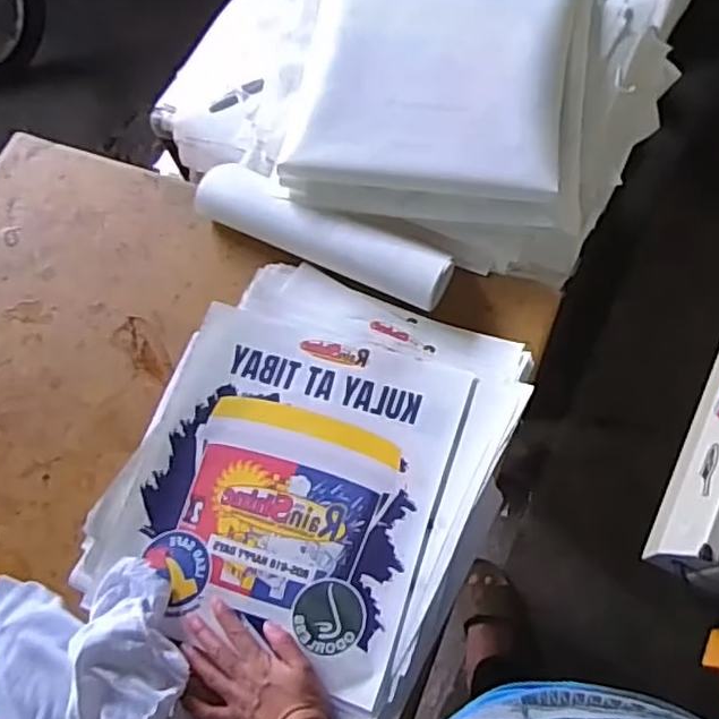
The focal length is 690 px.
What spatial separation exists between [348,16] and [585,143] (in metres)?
0.326

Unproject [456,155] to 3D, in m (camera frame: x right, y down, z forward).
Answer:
(0.111, -0.228, 0.792)

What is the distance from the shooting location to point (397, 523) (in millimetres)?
692

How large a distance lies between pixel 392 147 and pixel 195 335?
30.9cm

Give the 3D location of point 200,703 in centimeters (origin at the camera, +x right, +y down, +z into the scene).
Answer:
(-15.0, 32.7, 64.2)

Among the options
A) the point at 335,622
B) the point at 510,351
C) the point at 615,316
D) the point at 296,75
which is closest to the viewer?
the point at 335,622

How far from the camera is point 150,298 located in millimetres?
845

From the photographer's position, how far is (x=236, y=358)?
0.782 metres

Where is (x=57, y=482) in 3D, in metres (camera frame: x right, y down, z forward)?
(-0.328, 0.136, 0.767)

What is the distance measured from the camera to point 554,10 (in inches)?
33.67

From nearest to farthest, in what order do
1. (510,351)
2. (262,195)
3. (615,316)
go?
1. (510,351)
2. (262,195)
3. (615,316)

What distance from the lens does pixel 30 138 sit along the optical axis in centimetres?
97.7

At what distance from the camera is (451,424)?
2.368ft

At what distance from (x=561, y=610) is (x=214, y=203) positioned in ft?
3.191

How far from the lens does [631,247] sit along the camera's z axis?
1.487 m

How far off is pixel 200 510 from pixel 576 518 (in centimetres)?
85.5

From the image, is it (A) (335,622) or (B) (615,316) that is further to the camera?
(B) (615,316)

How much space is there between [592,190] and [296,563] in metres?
0.539

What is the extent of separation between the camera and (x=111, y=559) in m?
0.710

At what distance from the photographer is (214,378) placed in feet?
2.540

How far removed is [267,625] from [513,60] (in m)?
0.685

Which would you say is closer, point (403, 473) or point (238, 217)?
point (403, 473)

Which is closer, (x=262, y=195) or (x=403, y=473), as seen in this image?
(x=403, y=473)
